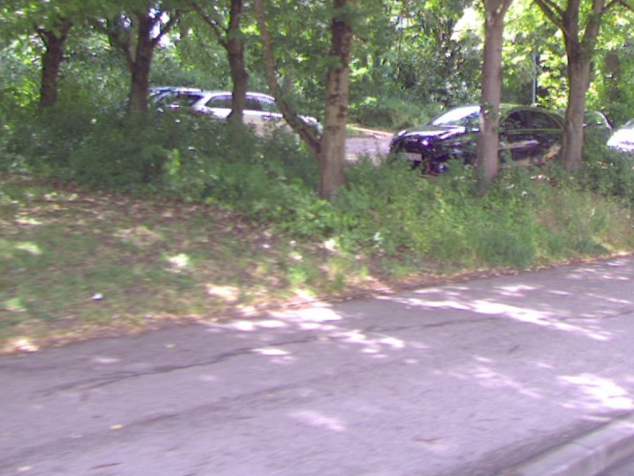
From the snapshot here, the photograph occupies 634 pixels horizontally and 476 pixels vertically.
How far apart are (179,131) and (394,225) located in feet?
18.3

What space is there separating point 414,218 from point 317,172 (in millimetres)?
1705

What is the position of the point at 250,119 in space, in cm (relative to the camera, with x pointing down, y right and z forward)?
(-189, -112, 1449)

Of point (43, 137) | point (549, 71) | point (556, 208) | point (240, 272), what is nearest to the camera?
point (240, 272)

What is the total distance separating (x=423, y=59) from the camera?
50989 mm

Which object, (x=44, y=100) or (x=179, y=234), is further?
(x=44, y=100)

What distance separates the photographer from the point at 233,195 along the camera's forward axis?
1009 centimetres

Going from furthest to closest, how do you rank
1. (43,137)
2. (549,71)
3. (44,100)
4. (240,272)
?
(549,71) > (44,100) > (43,137) > (240,272)

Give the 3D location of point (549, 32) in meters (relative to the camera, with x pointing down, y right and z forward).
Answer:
(-4.35, 5.11, 19.13)

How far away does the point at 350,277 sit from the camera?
7.66 meters

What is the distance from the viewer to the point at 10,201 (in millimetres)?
9196

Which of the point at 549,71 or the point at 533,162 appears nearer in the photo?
the point at 533,162

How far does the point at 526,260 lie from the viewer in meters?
9.18

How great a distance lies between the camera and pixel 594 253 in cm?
1007

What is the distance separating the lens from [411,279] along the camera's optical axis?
7.93m

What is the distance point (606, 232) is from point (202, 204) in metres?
4.99

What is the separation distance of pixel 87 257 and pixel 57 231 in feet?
2.94

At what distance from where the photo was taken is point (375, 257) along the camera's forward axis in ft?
27.8

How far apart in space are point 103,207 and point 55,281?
2.95 metres

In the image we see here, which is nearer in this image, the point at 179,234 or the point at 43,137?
the point at 179,234

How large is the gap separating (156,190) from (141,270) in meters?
3.49

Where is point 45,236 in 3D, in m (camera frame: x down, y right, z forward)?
(-0.01, -2.37, 7.64)

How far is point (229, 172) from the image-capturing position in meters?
9.97
